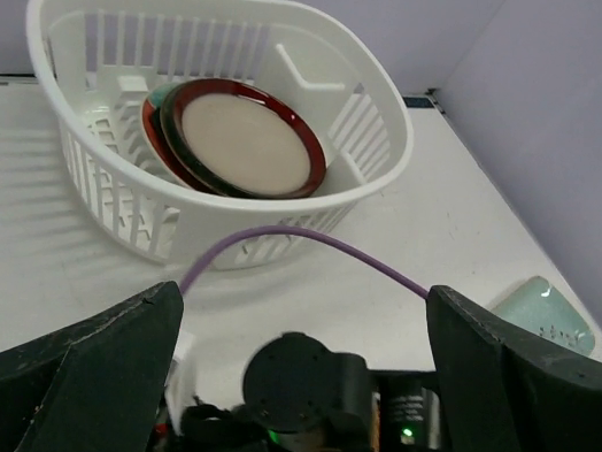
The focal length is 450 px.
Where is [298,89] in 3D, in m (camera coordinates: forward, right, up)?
(0.625, -0.003, 0.187)

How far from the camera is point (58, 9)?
1.532 feet

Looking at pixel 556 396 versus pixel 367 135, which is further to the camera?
pixel 367 135

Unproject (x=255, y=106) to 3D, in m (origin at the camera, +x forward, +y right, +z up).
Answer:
(0.613, -0.060, 0.160)

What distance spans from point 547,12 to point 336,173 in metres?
0.535

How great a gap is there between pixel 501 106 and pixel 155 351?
90.8cm

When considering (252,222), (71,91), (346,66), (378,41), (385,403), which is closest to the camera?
(385,403)

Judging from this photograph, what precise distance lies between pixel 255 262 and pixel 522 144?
60.9 centimetres

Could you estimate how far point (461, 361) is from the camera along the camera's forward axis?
110mm

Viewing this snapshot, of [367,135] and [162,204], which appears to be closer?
[162,204]

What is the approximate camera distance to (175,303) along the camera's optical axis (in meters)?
0.148

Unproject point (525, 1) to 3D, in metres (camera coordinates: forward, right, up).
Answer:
(0.816, 0.410, 0.408)

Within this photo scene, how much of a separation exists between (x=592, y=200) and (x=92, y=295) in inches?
30.61

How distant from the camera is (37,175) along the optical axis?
513 mm

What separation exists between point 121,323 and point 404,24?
2.692 feet

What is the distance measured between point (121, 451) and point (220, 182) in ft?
1.331

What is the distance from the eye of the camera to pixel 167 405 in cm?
30.6

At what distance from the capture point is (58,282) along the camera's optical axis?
452 millimetres

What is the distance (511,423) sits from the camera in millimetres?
80

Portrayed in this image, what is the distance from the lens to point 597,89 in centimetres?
72.8

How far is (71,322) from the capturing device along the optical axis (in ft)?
1.423

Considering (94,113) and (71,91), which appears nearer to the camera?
(71,91)

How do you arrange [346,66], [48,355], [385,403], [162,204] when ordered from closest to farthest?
[48,355]
[385,403]
[162,204]
[346,66]
